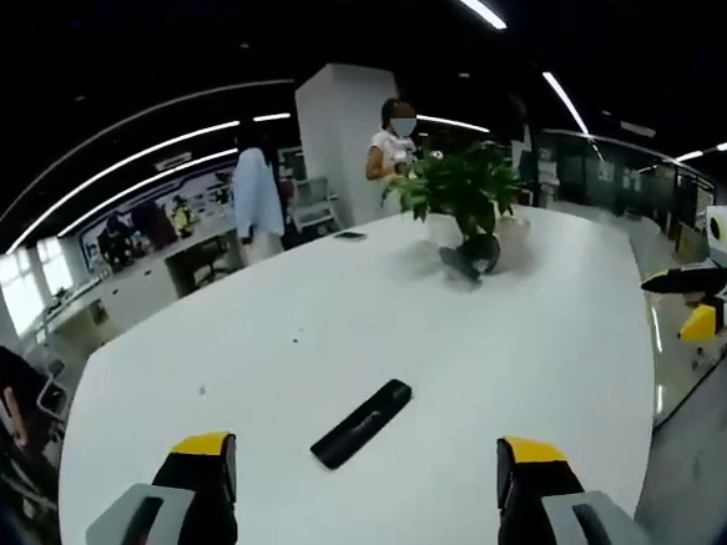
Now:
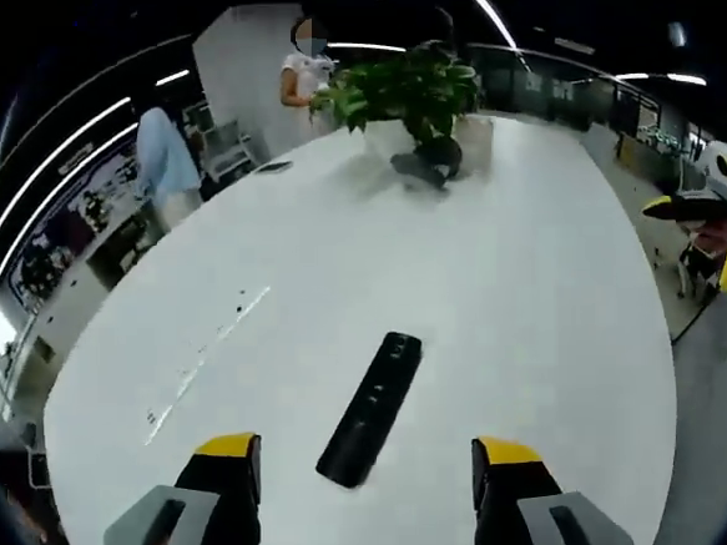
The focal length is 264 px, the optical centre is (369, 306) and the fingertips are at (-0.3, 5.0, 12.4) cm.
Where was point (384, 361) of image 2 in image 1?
[384, 395]
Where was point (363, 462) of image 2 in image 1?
[346, 455]
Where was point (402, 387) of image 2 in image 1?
[388, 416]
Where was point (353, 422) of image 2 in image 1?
[349, 427]
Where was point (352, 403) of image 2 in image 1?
[351, 416]
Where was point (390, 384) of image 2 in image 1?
[382, 412]
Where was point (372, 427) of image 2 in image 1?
[360, 435]
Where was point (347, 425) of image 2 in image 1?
[344, 428]
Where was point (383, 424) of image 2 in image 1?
[367, 436]
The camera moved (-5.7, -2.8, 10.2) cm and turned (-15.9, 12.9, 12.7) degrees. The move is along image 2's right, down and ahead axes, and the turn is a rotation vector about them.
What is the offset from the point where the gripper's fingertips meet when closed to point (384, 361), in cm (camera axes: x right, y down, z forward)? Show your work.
Same point in image 1: (384, 395)
Lens distortion: small
With the camera's turn undone = (384, 395) rotated by (15.9, -12.9, -12.7) degrees = (336, 320)
Shift in x = 336 - 384 = -48 px
Pixels from centre = 336 - 369 = -33 px
Depth = (focal length × move right - pixels from centre × move ahead) / shift = (264 × (-5.7) - (-33) × 10.2) / (-48) = (-1504.8 - (-336.6)) / (-48) = -1168.2 / (-48) = 24.3 cm
Right of the camera = (x - centre x) × depth / focal length = (384 - 369) × 24.3 / 264 = 1.4 cm
Down from the camera = (y - centre y) × depth / focal length = (361 - 306) × 24.3 / 264 = 5.1 cm
Offset = (right, down, depth) - fingertips = (1.4, 5.1, 24.3) - (-0.3, 5.0, 12.4) = (1.7, 0.1, 11.9) cm
Between the fingers? no
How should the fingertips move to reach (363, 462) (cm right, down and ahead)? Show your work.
Same point in image 1: (346, 455)
Lens distortion: noticeable, but triangulation still works here
With the camera's turn undone = (346, 455) rotated by (15.9, -12.9, -12.7) degrees = (314, 380)
Shift in y = 380 - 462 = -82 px
Pixels from centre = 380 - 306 = 74 px
Depth = (focal length × move down - pixels from centre × move ahead) / shift = (264 × (-2.8) - 74 × 10.2) / (-82) = (-739.2 - 754.8) / (-82) = -1494 / (-82) = 18.2 cm
Right of the camera ≈ -0.4 cm
Down from the camera ≈ 12.3 cm
Offset = (right, down, depth) - fingertips = (-0.4, 12.3, 18.2) - (-0.3, 5.0, 12.4) = (-0.1, 7.3, 5.8) cm
Between the fingers? no
